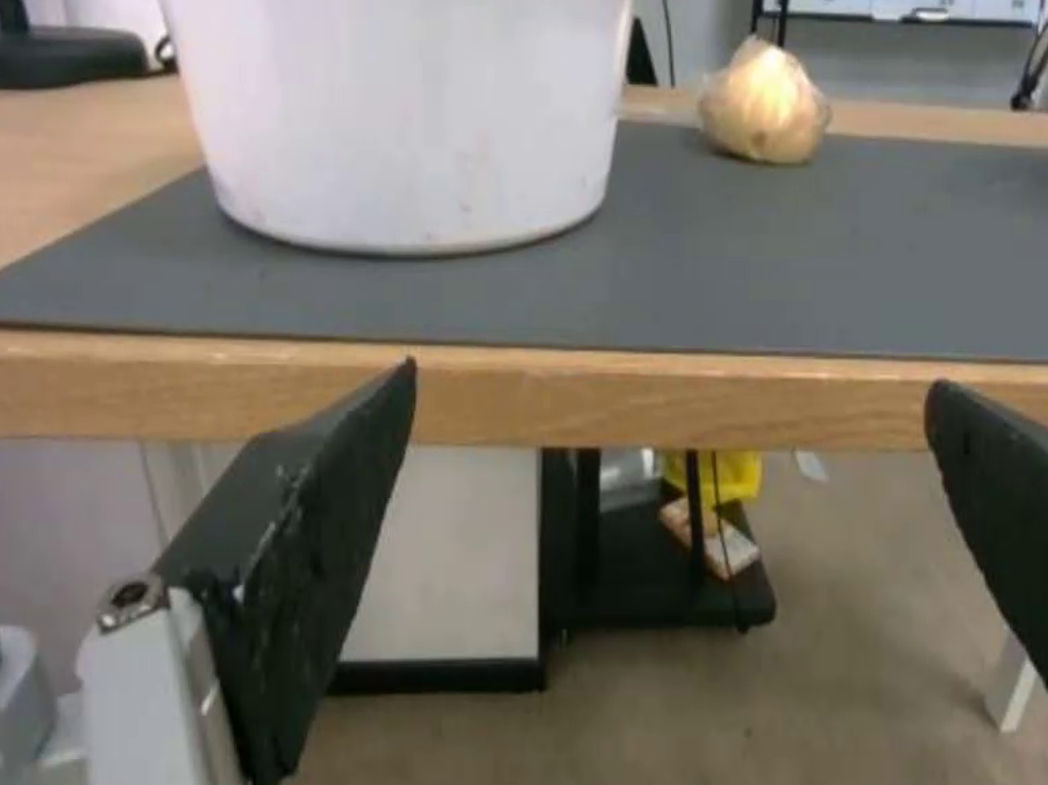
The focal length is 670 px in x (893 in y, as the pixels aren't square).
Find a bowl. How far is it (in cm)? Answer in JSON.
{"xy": [387, 75], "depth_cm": 25.3}
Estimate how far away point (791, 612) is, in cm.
130.8
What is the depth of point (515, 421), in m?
0.245
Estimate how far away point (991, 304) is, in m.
0.302
